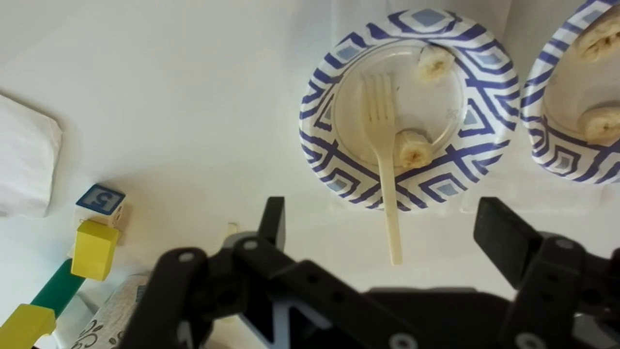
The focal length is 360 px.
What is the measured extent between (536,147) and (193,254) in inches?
9.59

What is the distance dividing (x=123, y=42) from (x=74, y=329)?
1.079 ft

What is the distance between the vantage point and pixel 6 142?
0.300 meters

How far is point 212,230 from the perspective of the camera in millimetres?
352

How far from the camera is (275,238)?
0.125 metres

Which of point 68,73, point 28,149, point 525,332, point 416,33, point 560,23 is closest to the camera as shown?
point 525,332

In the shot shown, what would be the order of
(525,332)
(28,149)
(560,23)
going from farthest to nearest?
(28,149) → (560,23) → (525,332)

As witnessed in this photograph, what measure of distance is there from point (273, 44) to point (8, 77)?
0.683 ft

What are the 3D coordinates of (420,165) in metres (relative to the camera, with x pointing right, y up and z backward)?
(0.086, 0.008, -0.281)

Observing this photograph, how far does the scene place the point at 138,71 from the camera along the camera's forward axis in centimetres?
26.7

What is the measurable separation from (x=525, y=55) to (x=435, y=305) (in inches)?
9.11

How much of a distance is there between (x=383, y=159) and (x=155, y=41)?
0.623ft

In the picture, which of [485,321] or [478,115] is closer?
[485,321]

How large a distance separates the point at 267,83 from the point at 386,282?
0.248 m

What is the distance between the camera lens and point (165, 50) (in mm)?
258

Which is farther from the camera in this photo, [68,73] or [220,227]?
[220,227]

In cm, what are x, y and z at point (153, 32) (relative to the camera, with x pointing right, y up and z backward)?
(-11.3, 10.2, -25.1)

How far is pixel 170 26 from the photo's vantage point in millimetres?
249

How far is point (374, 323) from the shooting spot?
0.241 ft

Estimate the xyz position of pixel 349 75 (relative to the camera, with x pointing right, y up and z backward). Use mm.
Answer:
(27, 73, -258)

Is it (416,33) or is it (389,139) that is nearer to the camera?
(416,33)

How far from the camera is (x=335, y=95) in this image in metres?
0.264

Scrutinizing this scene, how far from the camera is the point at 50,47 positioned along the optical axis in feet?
0.853
